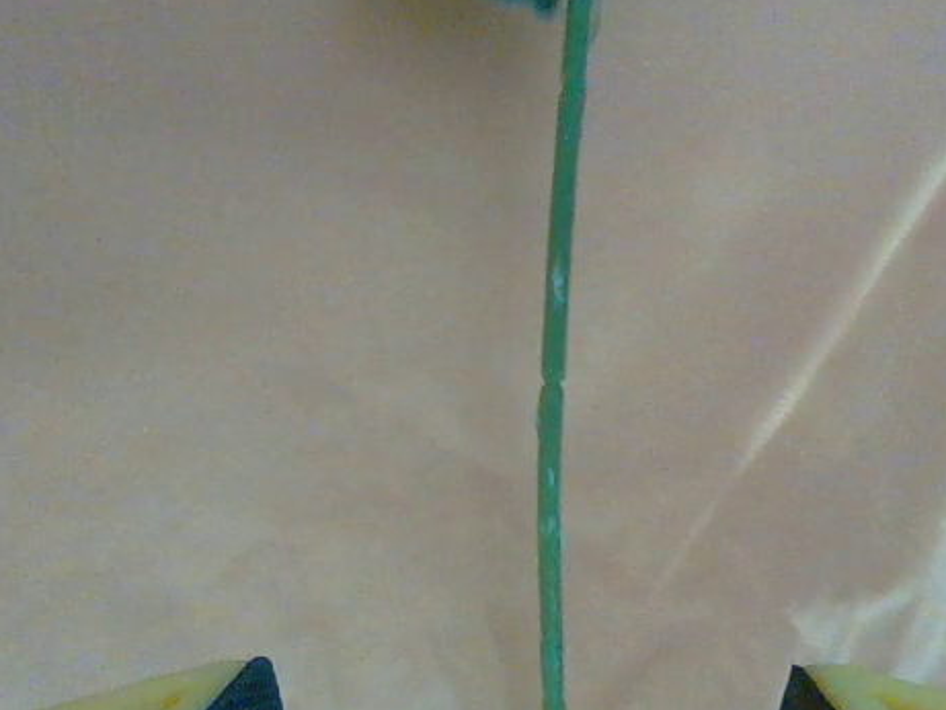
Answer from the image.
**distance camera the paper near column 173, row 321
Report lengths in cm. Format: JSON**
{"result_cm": 14.0}

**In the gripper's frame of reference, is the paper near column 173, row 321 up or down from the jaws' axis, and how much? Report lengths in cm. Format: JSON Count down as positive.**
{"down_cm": -1.6}

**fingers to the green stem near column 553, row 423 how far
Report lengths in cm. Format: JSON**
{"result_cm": 9.3}

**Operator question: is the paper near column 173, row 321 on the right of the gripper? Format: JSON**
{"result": false}

